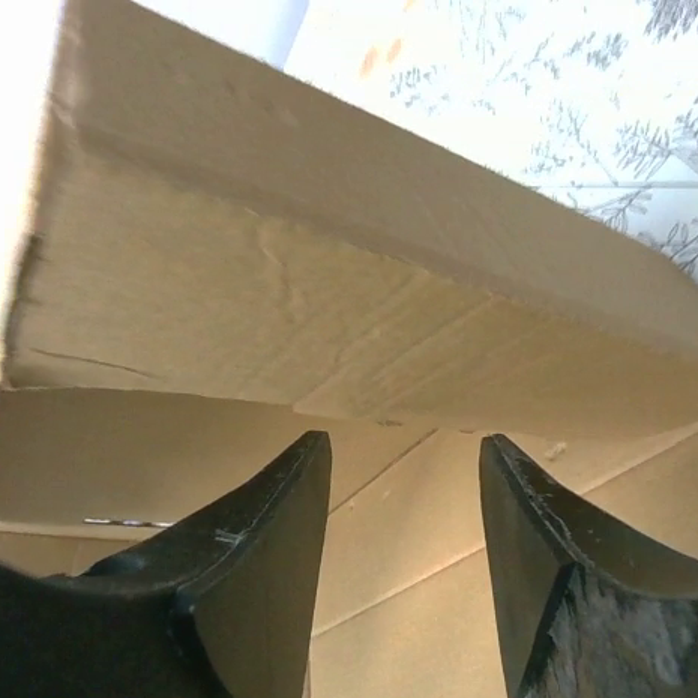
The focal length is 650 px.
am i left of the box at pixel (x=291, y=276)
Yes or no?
no
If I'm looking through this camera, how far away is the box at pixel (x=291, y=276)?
approximately 10.0 cm
